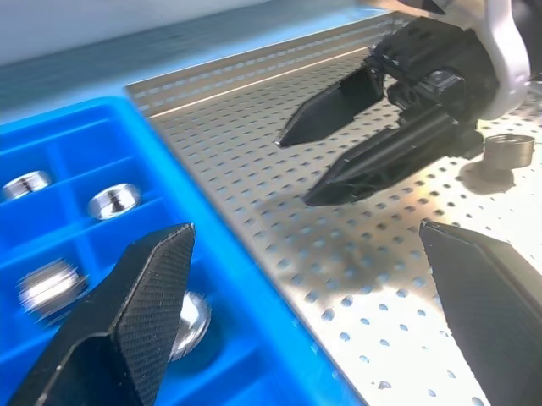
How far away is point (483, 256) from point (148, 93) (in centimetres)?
35.8

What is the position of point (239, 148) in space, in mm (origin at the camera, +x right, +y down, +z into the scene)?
(-32, -55, 324)

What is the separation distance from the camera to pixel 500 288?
0.067 m

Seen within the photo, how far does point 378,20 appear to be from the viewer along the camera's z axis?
46.4 centimetres

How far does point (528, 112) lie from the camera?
13.67 inches

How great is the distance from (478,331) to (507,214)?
218 mm

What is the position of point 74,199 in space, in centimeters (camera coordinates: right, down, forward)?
(-13.3, -0.4, 22.2)

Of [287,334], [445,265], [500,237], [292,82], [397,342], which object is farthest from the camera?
[292,82]

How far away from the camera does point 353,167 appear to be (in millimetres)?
154

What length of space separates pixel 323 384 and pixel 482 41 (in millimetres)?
158

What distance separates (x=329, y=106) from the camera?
21.3 cm

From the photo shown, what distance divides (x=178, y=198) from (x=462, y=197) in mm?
218

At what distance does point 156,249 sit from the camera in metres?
0.078

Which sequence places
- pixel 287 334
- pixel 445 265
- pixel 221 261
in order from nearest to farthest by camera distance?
1. pixel 445 265
2. pixel 287 334
3. pixel 221 261

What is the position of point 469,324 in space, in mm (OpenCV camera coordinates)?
(46, 28, 78)

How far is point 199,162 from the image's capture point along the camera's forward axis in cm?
31.2

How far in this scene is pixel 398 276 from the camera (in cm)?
21.7

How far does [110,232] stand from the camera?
19.5 cm

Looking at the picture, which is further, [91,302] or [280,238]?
[280,238]

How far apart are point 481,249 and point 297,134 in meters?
0.157

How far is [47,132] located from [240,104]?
0.203 m

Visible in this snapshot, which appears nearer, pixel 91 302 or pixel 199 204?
pixel 91 302

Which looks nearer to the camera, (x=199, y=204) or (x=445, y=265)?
(x=445, y=265)
